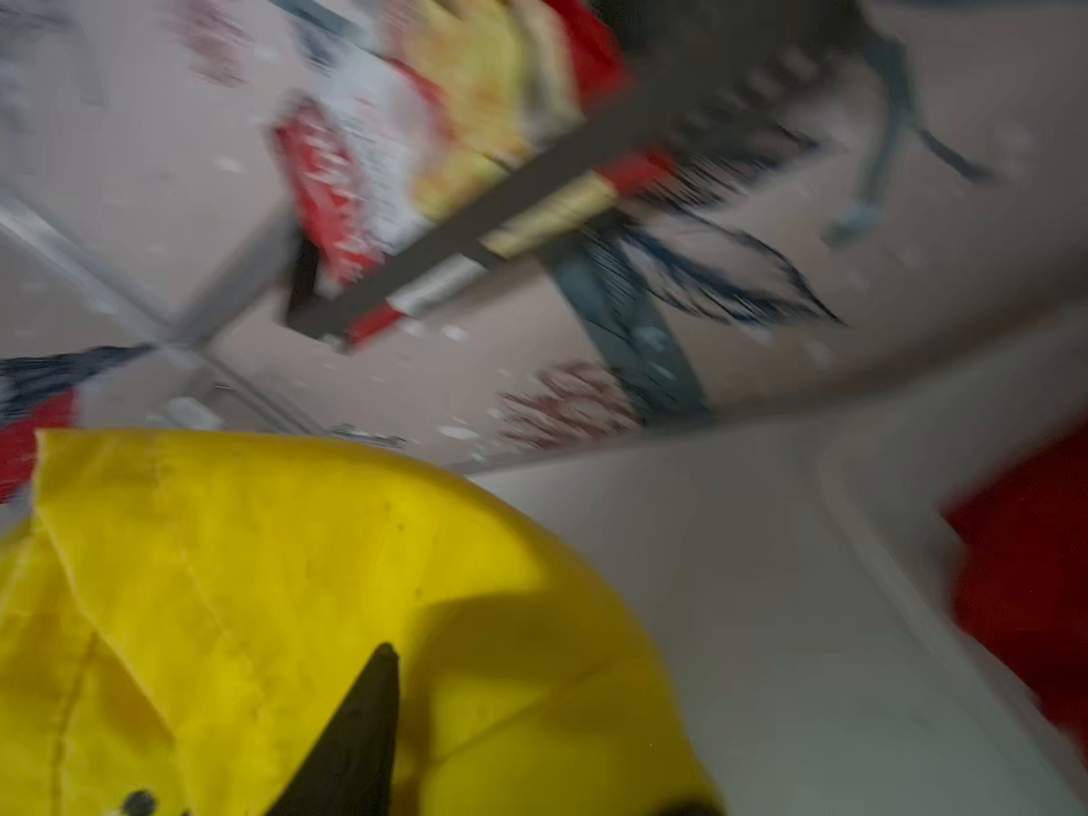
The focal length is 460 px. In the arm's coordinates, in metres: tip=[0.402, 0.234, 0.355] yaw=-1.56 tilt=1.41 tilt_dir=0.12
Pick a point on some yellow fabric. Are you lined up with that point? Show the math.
Yellow fabric: pixel (201, 582)
Where the gripper would land if lowered straight down: below the picture
Offset right in the picture ≈ -0.080 m
Offset up in the picture ≈ 0.032 m
Picture right, in the arm's axes = (cos(yaw), sin(yaw)) = (cos(-1.56), sin(-1.56)) = (0.011, -1.000)
Picture up, in the arm's axes = (-sin(yaw), cos(yaw)) = (1.000, 0.011)
Move = offset right × picture right + offset up × picture up = -0.080 × (0.011, -1.000) + 0.032 × (1.000, 0.011) = (0.031, 0.080) m
Goal = tip + move = (0.402, 0.234) + (0.031, 0.080) = (0.433, 0.314) m
Distance to move = √(0.031² + 0.080²) = 0.086 m
Lined up (within 0.02 m)? 0.086 ≥ 0.02, so no
